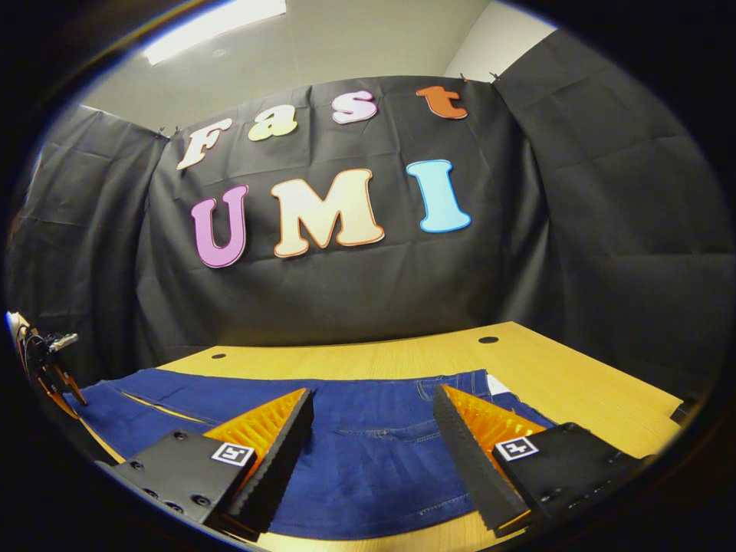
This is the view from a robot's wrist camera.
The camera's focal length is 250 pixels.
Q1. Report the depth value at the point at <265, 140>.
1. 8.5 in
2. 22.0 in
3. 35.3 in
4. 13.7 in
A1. 3

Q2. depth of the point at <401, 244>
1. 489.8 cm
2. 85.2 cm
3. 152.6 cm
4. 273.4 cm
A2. 2

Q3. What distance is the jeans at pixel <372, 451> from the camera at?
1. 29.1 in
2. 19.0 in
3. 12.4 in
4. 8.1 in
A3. 4

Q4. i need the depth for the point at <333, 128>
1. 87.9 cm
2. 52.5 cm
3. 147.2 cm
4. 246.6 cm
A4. 1

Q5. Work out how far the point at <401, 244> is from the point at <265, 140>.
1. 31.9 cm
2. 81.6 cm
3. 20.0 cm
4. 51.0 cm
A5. 2

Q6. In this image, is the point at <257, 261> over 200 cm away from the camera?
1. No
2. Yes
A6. 1

